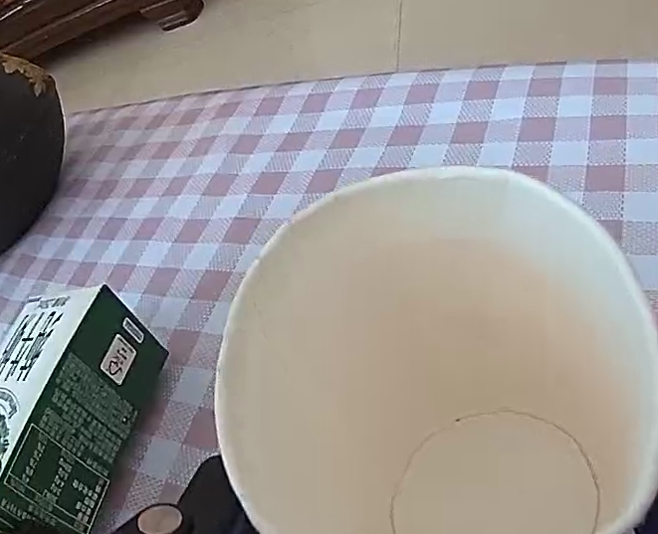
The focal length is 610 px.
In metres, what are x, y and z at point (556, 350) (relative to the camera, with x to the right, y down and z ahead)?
(0.040, 0.015, 0.104)

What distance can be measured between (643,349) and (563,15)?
4.232 feet

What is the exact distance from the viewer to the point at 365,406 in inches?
4.49

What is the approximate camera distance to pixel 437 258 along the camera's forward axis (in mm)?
108

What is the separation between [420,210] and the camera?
0.105 m

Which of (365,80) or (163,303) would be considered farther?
(365,80)

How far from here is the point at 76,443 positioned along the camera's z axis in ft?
0.578

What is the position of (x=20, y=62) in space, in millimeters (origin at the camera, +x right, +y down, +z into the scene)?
(-192, -117, 321)

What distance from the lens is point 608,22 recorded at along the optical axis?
1086mm

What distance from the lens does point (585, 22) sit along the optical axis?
3.661 feet

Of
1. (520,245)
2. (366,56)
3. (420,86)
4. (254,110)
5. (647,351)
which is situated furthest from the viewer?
(366,56)

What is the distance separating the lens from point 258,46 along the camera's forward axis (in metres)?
1.535

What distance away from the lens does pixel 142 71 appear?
1720 mm

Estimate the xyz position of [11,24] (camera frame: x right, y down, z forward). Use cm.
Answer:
(-121.6, -85.0, 191.4)

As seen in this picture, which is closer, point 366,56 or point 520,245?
point 520,245

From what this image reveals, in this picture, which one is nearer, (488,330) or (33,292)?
(488,330)

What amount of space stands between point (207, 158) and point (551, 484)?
244 mm

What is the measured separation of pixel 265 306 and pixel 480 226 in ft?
0.127

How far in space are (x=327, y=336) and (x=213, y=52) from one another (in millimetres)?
1654

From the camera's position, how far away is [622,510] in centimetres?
6.6

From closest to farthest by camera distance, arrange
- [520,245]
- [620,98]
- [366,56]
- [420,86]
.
[520,245] < [620,98] < [420,86] < [366,56]

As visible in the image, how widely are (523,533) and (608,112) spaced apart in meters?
0.180

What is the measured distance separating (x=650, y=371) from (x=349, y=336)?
54 millimetres
